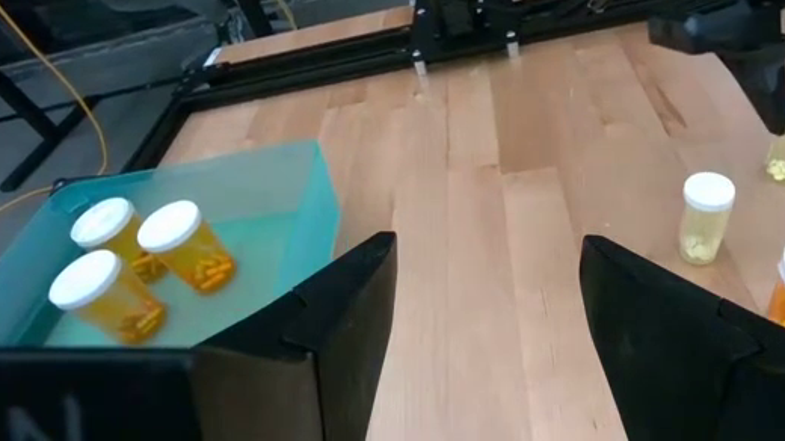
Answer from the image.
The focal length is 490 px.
To get my fingers lined up with the teal bin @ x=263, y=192, which way and how far do I move sideways in mm? Tell me briefly.
Answer: Close to 174 mm left.
How far must I translate sideways so my jaws align with the small medicine bottle @ x=175, y=236 in mm? Tell me briefly.
Answer: Should be 208 mm left.
How far is the teal bin in front of your fingers, counting only the direction they point in mm? Tell me briefly.
Answer: Around 303 mm to go.
Estimate the camera's range to the small medicine bottle @ x=175, y=236. Use mm. Tell me briefly.
Answer: It's about 352 mm away.
